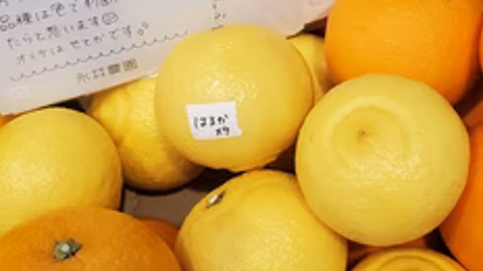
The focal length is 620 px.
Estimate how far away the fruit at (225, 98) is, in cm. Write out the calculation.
Opposite edges: (155, 98), (313, 98)
Real size ~ 7.5 cm
Size in the image = 313 - 155 = 158 px
Depth = focal length * real size / size in the image = 620 * 7.5 / 158 = 29.4 cm
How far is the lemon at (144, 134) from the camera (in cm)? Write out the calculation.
Opposite edges: (117, 86), (170, 190)
Real size ~ 7.1 cm
Size in the image = sqrt((170 - 117)**2 + (190 - 86)**2) = 117 px
Depth = focal length * real size / size in the image = 620 * 7.1 / 117 = 37.6 cm
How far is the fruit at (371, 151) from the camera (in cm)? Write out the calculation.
Opposite edges: (294, 160), (470, 160)
Real size ~ 8.1 cm
Size in the image = 470 - 294 = 176 px
Depth = focal length * real size / size in the image = 620 * 8.1 / 176 = 28.5 cm
